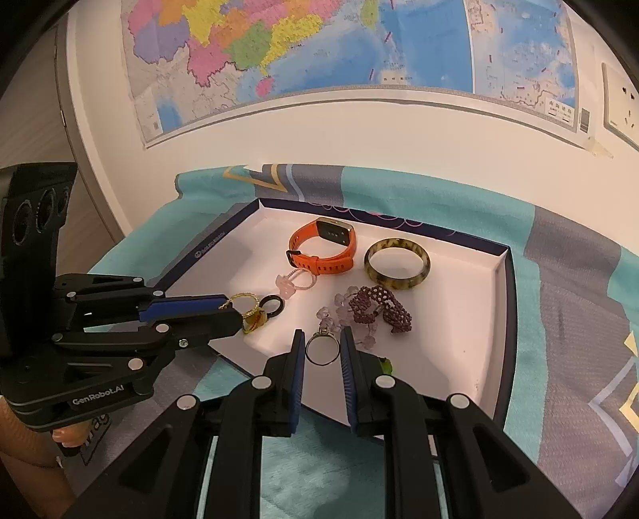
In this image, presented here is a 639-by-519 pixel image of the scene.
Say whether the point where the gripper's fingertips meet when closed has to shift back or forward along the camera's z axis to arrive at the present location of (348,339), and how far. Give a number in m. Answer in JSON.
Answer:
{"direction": "back", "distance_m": 0.021}

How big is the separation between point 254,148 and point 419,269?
328 mm

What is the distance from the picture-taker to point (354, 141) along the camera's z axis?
0.928 feet

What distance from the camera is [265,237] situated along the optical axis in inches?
11.14

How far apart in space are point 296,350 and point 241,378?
90mm

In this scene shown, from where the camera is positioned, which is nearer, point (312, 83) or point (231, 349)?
point (231, 349)

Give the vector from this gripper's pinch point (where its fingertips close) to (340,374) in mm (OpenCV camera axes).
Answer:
(12, 30, 28)

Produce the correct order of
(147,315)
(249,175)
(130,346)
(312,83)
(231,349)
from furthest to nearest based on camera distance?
(249,175), (312,83), (231,349), (147,315), (130,346)

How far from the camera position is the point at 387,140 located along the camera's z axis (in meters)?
0.261

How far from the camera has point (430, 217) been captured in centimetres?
27.4

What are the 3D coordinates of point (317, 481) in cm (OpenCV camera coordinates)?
(-0.2, 12.1, 10.6)

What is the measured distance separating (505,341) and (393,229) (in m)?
0.150

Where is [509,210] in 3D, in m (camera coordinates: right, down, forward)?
(0.220, -0.076, 0.215)

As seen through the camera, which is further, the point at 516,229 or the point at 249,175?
the point at 249,175

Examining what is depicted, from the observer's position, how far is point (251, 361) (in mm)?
172

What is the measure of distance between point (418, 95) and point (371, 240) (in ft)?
0.593

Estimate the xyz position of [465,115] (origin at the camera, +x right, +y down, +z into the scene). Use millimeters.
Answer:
(159, -177, 191)

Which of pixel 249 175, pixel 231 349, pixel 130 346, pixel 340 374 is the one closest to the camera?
pixel 130 346

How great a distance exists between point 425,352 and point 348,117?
279 mm

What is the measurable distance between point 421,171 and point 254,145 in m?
0.270

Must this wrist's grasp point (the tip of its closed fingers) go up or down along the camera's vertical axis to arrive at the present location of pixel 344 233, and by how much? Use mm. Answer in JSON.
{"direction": "up", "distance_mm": 79}

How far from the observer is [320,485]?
104 millimetres

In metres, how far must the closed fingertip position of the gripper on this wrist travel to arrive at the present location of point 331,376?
0.042

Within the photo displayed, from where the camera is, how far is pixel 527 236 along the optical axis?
21.4 centimetres

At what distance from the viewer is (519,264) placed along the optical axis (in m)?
0.189

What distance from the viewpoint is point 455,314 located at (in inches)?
6.85

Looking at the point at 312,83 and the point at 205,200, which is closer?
the point at 312,83
